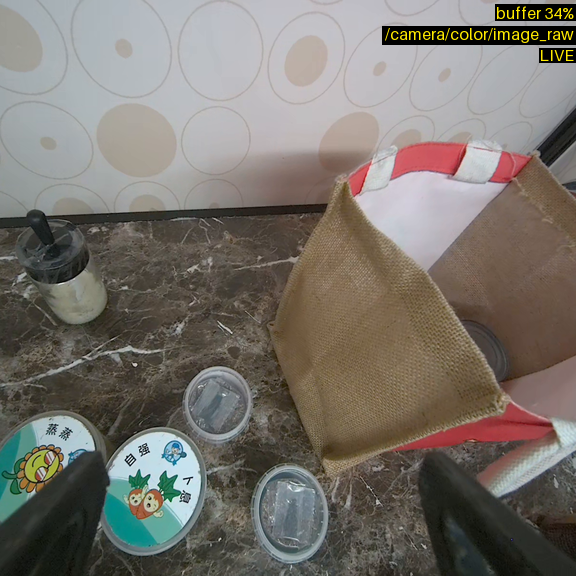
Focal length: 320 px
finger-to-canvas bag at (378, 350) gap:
0.179 meters
